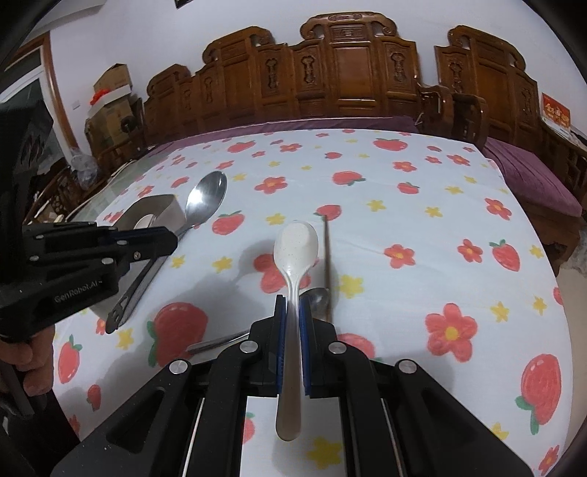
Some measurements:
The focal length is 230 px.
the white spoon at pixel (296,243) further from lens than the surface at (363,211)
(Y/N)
N
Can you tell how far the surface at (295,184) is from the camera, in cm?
35.9
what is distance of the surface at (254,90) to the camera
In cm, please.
111.0
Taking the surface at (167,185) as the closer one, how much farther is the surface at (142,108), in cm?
96.8
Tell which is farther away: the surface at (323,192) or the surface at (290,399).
surface at (323,192)
